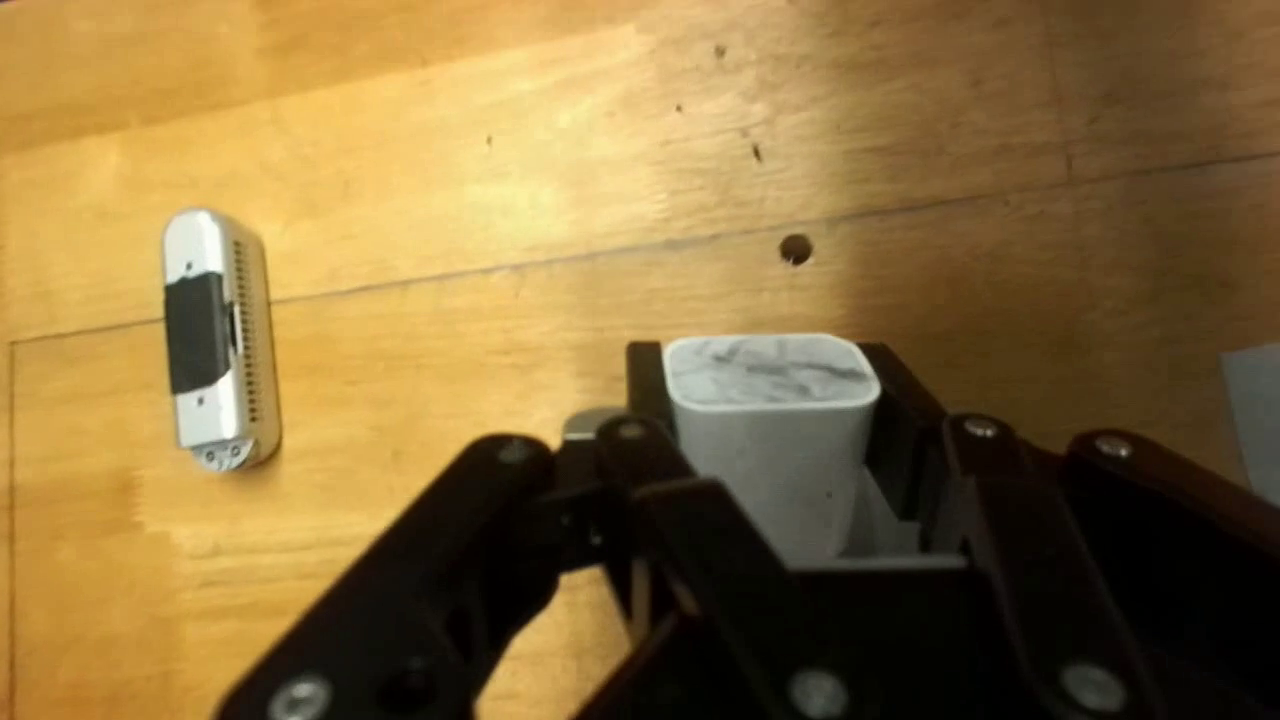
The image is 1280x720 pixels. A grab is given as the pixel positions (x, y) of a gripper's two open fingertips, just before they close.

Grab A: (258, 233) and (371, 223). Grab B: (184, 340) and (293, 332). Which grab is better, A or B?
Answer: B

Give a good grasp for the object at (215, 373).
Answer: [[152, 359], [326, 332]]

